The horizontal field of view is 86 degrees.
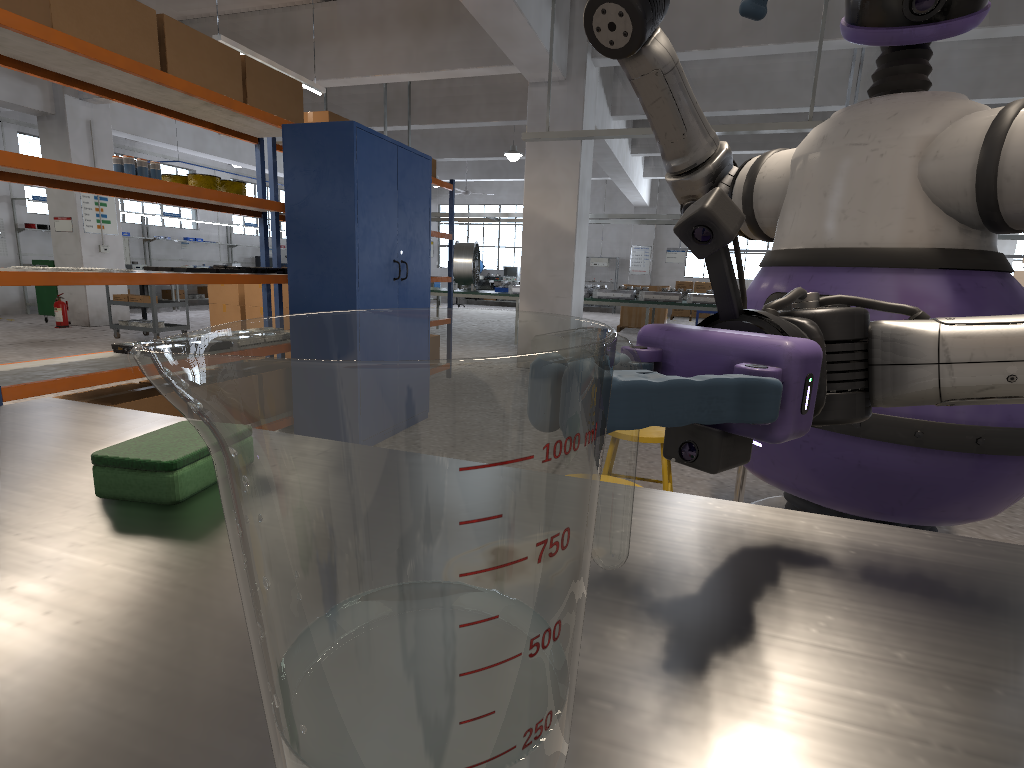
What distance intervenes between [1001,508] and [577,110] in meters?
5.769

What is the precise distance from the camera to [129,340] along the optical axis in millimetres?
7184

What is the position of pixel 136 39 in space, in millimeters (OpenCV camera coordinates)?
(-1598, -1466, 2342)

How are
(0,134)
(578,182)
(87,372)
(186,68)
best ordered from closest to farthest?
1. (87,372)
2. (186,68)
3. (578,182)
4. (0,134)

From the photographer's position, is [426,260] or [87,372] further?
[426,260]

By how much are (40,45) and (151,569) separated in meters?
2.770

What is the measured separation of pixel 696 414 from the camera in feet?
0.714

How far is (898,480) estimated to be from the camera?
2.022ft

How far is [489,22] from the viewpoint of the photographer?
436.4 centimetres

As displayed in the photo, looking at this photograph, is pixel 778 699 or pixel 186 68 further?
pixel 186 68

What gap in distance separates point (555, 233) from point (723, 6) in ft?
8.495

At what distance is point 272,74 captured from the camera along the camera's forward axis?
307.3cm

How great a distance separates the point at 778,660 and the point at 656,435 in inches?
77.59

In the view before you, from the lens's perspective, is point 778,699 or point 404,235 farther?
point 404,235

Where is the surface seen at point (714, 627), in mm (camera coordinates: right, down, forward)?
(98, 118, 266)

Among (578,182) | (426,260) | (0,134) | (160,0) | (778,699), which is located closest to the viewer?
(778,699)

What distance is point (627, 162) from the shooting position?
10365mm

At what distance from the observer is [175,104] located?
2.812 meters

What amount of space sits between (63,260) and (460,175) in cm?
894.5

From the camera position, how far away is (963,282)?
1.928 ft

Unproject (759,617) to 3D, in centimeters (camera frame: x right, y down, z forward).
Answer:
(12.4, 11.7, 27.6)

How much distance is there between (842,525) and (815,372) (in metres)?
0.194

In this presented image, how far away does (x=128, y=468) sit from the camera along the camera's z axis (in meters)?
0.371
